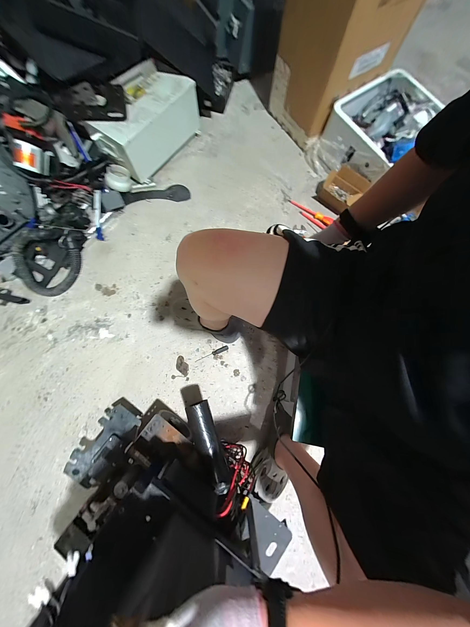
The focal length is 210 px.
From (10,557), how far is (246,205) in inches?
60.77

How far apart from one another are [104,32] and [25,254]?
812 millimetres

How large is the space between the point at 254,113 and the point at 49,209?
1021 mm

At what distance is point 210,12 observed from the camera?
2.724 feet

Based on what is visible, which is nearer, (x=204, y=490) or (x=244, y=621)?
(x=244, y=621)

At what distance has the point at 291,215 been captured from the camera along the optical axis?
98.2 centimetres

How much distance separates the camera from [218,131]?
39.88 inches

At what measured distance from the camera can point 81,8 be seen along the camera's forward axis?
663 mm

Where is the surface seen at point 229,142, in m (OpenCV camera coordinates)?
(-0.025, -0.819, 1.026)

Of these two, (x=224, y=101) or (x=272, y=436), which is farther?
(x=224, y=101)

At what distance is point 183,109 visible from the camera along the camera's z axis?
2.853ft

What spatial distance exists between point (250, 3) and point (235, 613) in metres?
1.538

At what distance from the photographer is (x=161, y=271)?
925 mm

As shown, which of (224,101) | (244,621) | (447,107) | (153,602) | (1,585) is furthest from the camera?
(224,101)

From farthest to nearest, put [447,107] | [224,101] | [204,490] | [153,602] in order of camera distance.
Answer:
[224,101] → [204,490] → [153,602] → [447,107]

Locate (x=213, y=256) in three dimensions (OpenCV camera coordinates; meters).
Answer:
(-0.036, -0.096, 0.359)

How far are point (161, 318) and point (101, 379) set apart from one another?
319mm

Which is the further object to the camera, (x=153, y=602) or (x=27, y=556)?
(x=27, y=556)

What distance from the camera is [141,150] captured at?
86.2 cm

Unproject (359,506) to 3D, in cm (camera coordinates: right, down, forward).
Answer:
(21.9, 33.8, 37.6)

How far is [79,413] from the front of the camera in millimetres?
797

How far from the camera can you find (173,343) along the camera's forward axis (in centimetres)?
86.3

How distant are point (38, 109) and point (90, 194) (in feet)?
0.907
